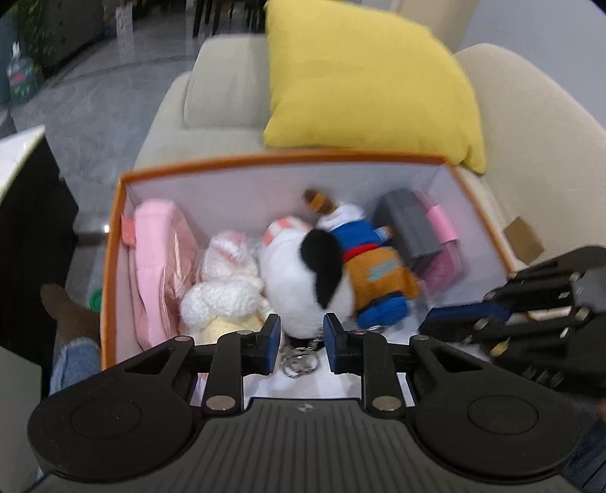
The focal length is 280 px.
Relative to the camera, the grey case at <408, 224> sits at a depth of 23 centimeters.
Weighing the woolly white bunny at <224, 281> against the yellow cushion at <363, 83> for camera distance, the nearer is the woolly white bunny.
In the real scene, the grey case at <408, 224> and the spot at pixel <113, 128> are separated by 134 centimeters, point to point.
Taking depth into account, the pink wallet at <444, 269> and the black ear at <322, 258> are 13 centimeters apart.
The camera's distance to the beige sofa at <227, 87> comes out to 42 centimeters.
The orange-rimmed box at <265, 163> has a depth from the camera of 20 centimeters.
